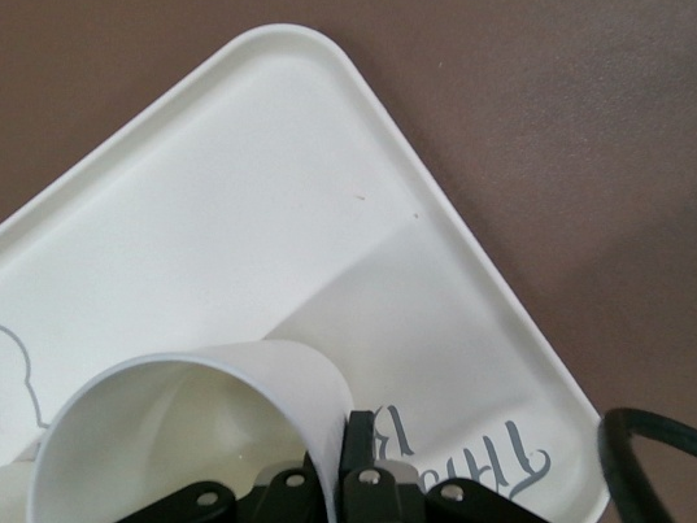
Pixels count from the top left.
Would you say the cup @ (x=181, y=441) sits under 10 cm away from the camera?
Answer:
No.
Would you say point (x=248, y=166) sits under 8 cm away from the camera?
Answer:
No.
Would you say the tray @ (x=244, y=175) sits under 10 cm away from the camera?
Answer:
No.
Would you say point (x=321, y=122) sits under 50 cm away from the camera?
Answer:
Yes.
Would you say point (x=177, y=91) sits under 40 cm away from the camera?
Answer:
Yes.
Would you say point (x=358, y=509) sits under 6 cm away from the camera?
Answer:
No.
